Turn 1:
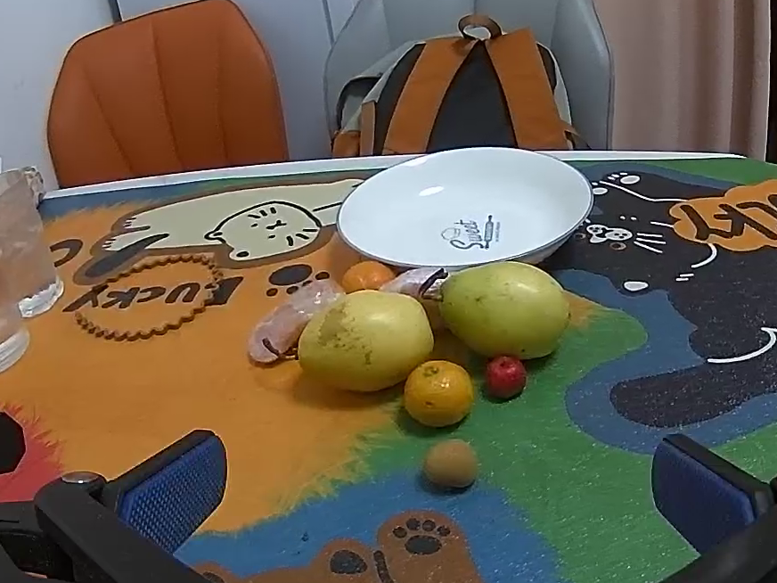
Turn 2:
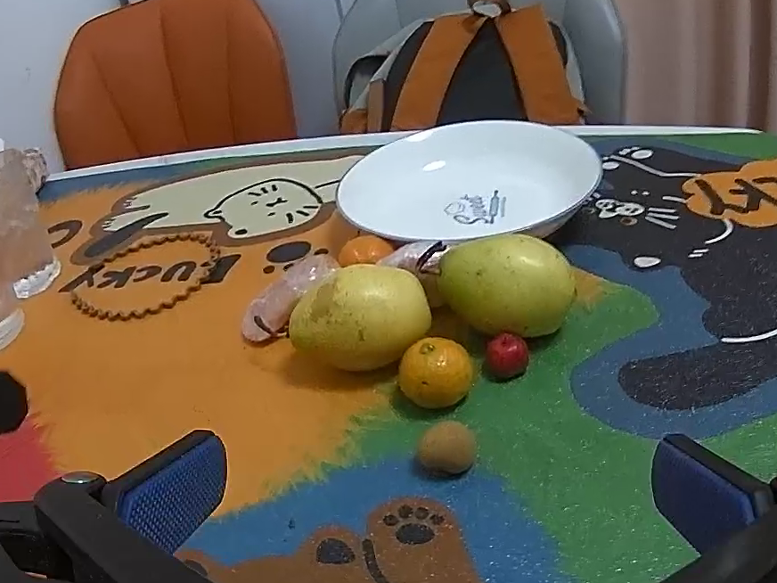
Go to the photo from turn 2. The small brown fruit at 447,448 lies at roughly 315 mm from the camera.
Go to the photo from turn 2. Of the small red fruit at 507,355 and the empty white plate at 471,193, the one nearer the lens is the small red fruit.
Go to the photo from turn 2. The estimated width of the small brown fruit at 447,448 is 30 mm.
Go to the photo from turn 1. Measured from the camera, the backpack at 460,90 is 930 mm away.
